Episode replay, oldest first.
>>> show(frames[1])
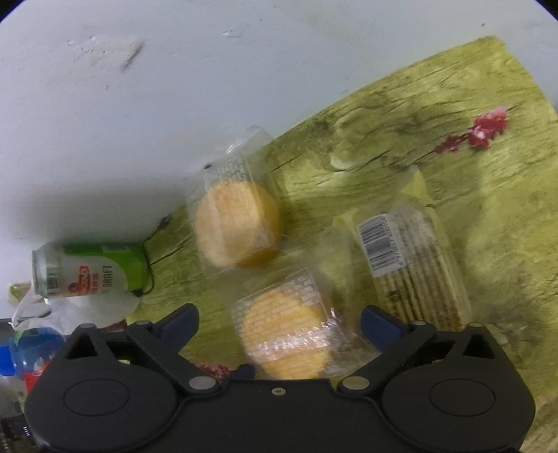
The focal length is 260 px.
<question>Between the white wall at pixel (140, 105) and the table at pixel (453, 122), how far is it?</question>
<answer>I'd say 21 centimeters.</answer>
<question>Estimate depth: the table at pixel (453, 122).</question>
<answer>It's about 14 centimeters away.</answer>
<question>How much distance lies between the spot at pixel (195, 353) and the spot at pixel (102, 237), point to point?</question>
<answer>~19 centimeters</answer>
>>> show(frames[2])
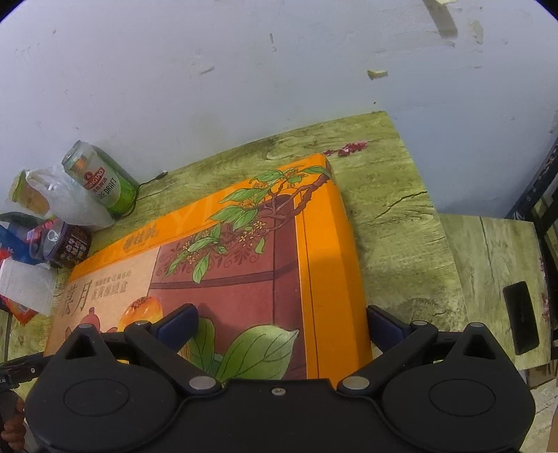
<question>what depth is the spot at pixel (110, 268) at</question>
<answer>About 23 centimeters from the camera.</answer>
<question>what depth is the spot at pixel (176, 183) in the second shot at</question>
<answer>The camera is 43 centimeters from the spot at pixel (176, 183) in the second shot.</answer>
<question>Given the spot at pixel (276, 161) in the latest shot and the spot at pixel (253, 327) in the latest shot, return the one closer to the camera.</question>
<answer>Should be the spot at pixel (253, 327) in the latest shot.</answer>
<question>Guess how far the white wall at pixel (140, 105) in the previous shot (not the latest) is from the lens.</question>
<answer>13 centimeters, roughly.</answer>
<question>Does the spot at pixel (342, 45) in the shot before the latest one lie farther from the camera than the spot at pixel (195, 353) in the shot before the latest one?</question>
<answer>no</answer>
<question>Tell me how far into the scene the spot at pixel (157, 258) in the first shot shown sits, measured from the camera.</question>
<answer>Roughly 32 centimeters.</answer>
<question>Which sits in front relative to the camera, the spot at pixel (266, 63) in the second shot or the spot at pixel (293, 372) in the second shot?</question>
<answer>The spot at pixel (293, 372) in the second shot, I think.</answer>
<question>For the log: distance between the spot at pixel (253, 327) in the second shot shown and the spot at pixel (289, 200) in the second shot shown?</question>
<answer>roughly 8 centimeters</answer>
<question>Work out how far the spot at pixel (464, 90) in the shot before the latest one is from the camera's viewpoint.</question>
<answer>13 centimeters, roughly.</answer>
